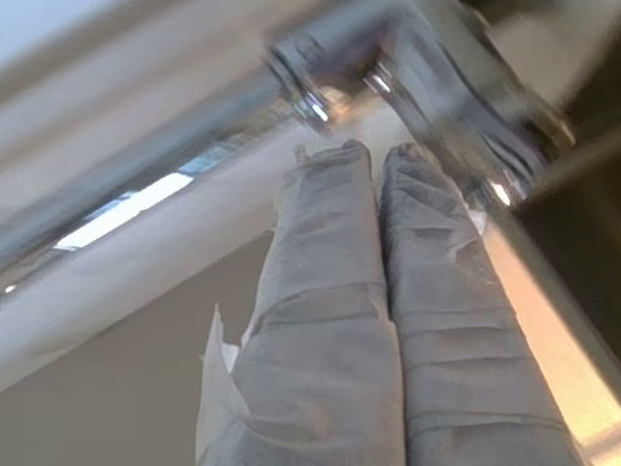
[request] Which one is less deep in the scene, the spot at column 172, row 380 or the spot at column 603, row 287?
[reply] the spot at column 603, row 287
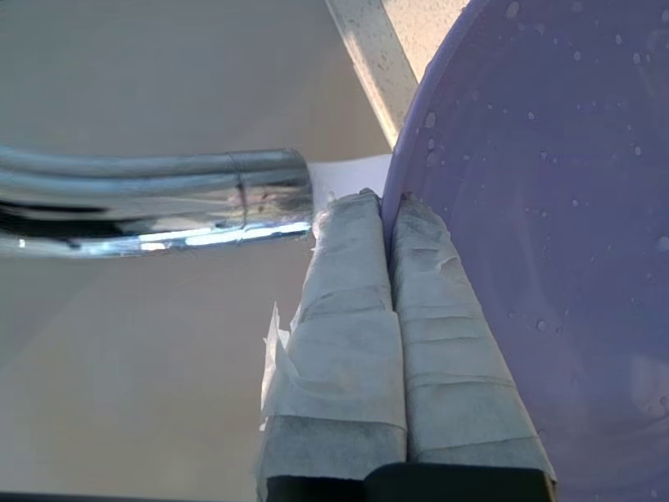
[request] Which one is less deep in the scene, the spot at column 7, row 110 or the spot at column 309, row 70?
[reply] the spot at column 7, row 110
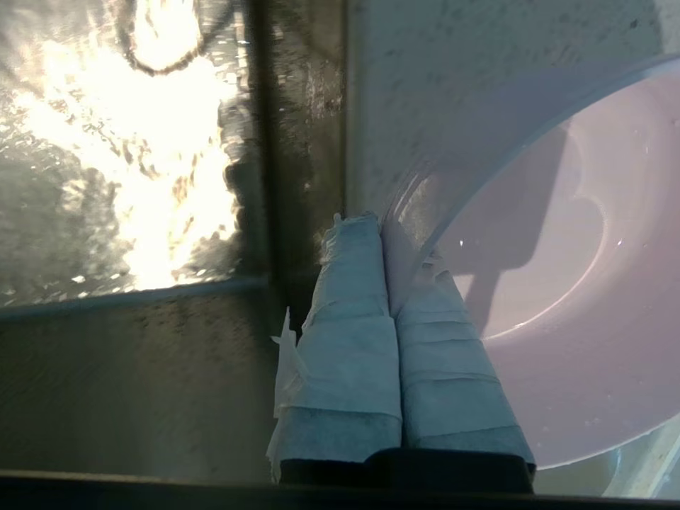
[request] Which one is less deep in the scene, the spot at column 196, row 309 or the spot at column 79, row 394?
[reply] the spot at column 79, row 394
